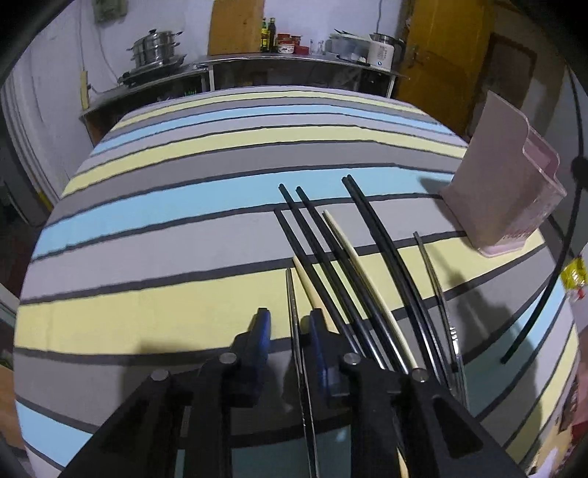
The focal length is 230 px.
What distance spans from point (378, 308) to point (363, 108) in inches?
16.01

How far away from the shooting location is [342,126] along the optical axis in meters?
0.281

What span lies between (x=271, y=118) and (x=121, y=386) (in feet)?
1.133

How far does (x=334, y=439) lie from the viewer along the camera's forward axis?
90mm

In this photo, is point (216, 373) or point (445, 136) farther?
point (445, 136)

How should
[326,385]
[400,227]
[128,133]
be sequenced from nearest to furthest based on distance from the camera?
[326,385] → [400,227] → [128,133]

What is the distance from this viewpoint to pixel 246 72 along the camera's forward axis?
1.020 m

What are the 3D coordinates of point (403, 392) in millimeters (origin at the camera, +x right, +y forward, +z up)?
(39, 61, -48)

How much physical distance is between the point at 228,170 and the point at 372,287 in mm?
167

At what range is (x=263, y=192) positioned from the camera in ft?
0.610

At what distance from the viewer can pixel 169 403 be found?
55 millimetres

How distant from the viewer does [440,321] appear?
13.0 centimetres

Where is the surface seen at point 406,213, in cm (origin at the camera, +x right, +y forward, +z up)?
(10.5, 18.5, 3.9)

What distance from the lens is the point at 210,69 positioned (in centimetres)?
73.9

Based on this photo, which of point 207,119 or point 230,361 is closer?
point 230,361

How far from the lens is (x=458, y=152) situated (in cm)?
30.9

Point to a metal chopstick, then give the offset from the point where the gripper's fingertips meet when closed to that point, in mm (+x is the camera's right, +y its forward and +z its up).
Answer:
(294, 316), offset (2, -1, -1)
